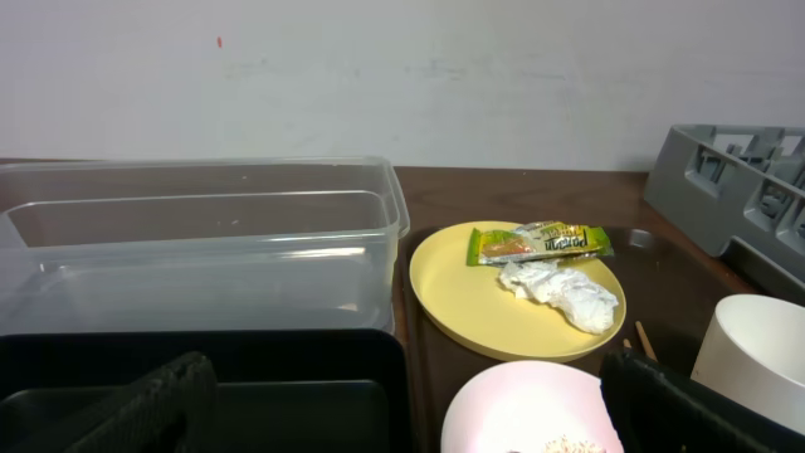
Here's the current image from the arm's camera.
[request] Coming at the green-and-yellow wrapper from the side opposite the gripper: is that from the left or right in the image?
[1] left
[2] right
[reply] 2
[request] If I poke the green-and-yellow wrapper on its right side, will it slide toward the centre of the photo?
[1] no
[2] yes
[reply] 2
